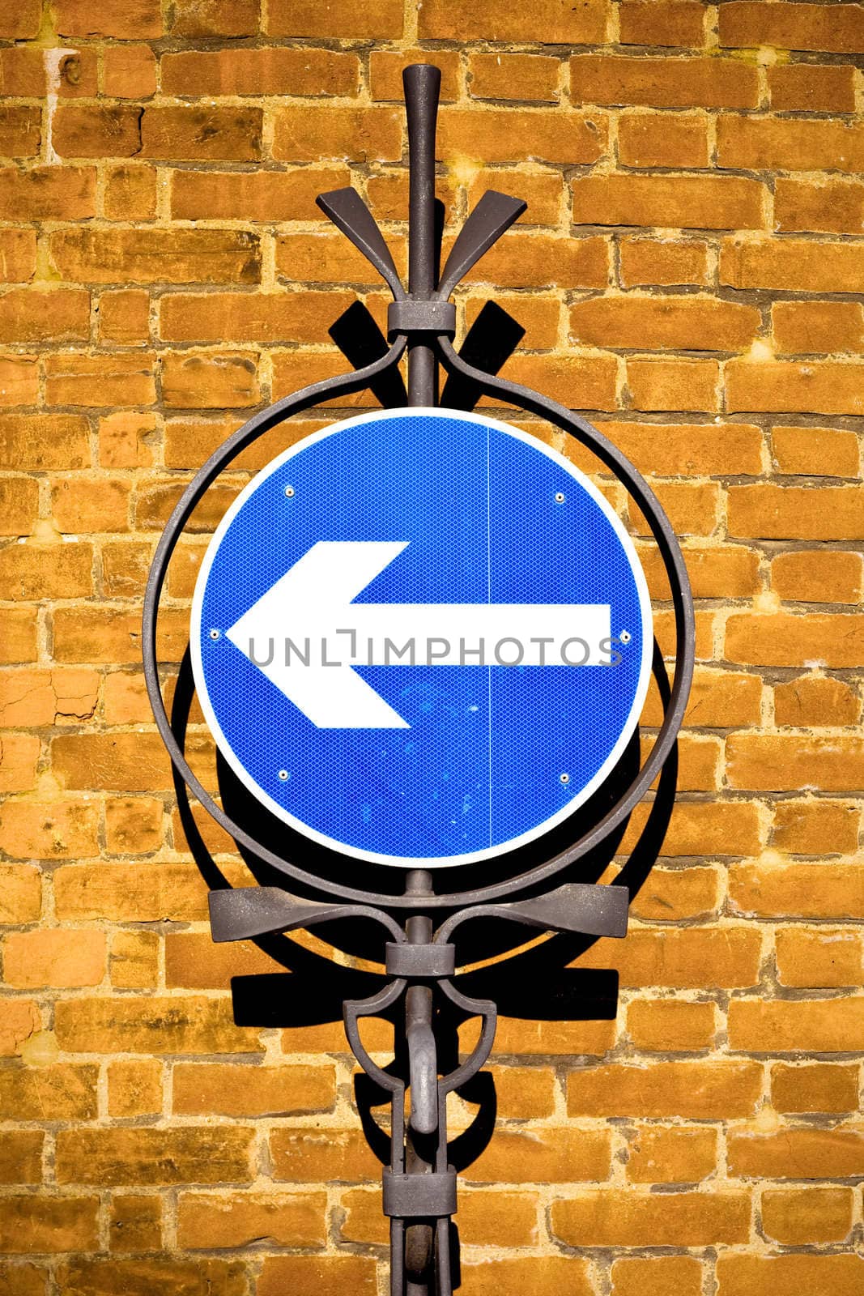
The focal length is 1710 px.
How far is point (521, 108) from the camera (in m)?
2.21
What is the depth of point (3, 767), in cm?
217.5
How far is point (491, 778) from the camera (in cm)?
195.5
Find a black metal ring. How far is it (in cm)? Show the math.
Position in the image: (527, 405)
Endpoints: (185, 490), (671, 747)
Apparent size = √((671 - 185)² + (747 - 490)²) = 550 px
True size ≈ 63.8 cm
Distance from the camera = focal length × true size / apparent size = 1710 × 63.8 / 550 = 198.4 cm
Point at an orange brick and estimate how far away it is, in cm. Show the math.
Position in the image: (157, 256)
Endpoints: (51, 253), (258, 258)
Apparent size = √((258 - 51)² + (258 - 253)²) = 207 px
True size ≈ 26.6 cm
Distance from the camera = focal length × true size / apparent size = 1710 × 26.6 / 207 = 219.7 cm
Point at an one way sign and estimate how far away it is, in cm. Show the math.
Position in the image: (420, 639)
Endpoints: (206, 557), (637, 717)
Apparent size = √((637 - 206)² + (717 - 557)²) = 460 px
True size ≈ 52.7 cm
Distance from the camera = focal length × true size / apparent size = 1710 × 52.7 / 460 = 195.9 cm
